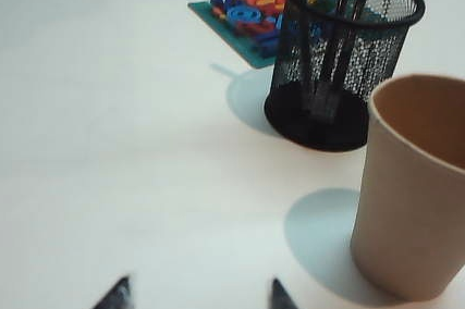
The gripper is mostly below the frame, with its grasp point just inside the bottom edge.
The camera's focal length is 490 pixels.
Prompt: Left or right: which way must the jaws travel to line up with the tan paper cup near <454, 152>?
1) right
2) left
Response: 1)

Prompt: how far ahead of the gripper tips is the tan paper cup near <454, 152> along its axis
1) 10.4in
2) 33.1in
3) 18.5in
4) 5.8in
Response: 4)

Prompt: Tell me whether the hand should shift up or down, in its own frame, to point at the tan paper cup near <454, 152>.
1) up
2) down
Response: 2)

